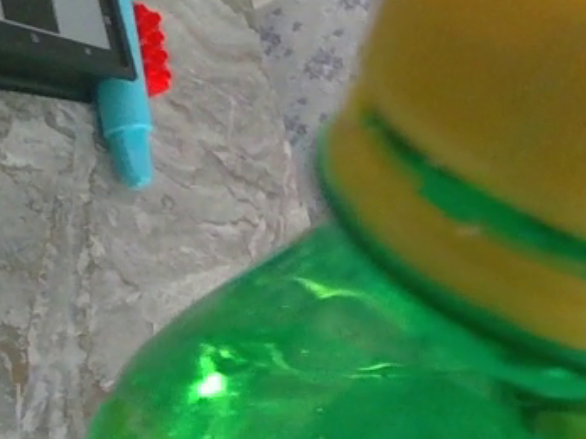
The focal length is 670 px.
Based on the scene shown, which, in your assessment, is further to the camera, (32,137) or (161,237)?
(161,237)

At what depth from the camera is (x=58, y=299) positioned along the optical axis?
355 mm

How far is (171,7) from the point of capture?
552 mm

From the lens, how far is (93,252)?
38.9 centimetres

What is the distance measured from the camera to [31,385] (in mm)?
324

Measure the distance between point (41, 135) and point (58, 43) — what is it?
0.058 metres

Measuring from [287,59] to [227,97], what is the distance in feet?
0.691

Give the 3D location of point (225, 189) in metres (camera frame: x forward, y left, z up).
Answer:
(0.547, 0.057, 0.025)

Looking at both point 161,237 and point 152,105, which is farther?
point 152,105

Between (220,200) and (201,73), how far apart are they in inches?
4.62

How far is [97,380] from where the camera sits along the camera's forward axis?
0.364m

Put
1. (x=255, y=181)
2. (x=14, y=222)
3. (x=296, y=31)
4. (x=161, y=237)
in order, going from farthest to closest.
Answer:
(x=296, y=31) → (x=255, y=181) → (x=161, y=237) → (x=14, y=222)

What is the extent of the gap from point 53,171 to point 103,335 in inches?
3.93

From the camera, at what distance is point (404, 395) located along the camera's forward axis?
79 mm

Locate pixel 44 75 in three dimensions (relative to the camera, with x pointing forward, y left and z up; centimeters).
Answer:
(36.3, 14.1, 8.2)

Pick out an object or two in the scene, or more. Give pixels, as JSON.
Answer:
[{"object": "yellow cap", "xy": [573, 105]}]

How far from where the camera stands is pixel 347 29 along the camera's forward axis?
0.753m

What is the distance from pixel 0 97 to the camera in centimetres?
35.7
